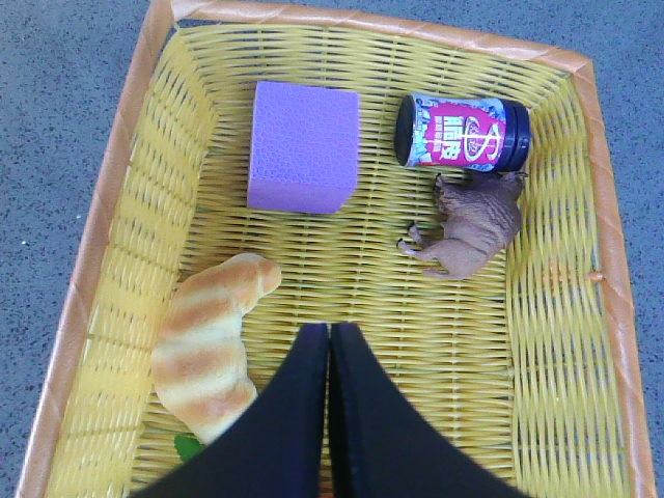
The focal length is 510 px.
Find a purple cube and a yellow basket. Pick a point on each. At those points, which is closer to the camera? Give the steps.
Purple cube: at (305, 135), depth ≈ 29.0 cm
Yellow basket: at (513, 357), depth ≈ 32.5 cm
Compare the depths: 29.0 < 32.5
Closer to the camera: purple cube
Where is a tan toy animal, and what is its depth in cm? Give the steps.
Position in the image: (482, 222)
Edges: (435, 276), (495, 174)
Size in pixels = √((495 − 435)² + (276 − 174)²) = 118 px
Real size ≈ 7.9 cm
Depth = focal length × real size ÷ size in pixels = 510 × 7.9 ÷ 118 = 34.1 cm
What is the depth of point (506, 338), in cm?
33.0
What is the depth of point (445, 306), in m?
0.33
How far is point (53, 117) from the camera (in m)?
0.34
